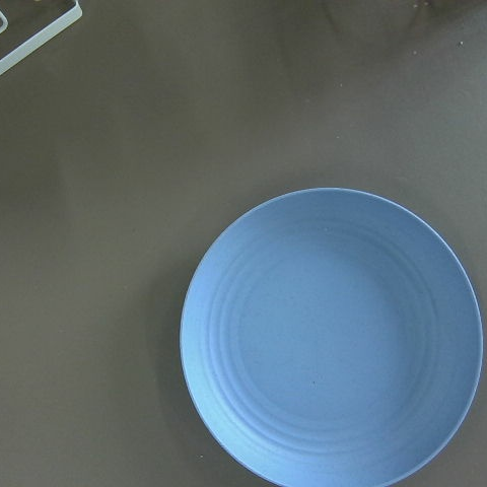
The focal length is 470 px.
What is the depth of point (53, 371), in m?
0.37
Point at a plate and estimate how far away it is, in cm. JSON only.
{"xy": [331, 337], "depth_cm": 37.6}
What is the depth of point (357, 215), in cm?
37.0
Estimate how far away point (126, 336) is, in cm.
37.7
